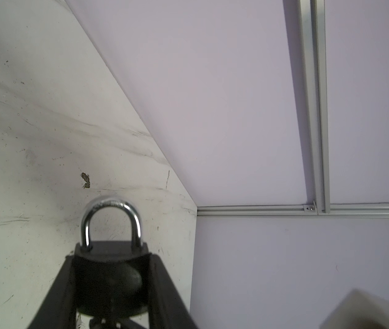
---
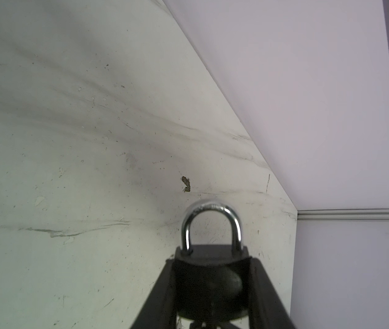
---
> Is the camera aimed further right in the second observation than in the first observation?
No
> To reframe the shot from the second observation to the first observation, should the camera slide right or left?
Right
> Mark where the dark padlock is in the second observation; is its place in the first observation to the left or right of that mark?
Left
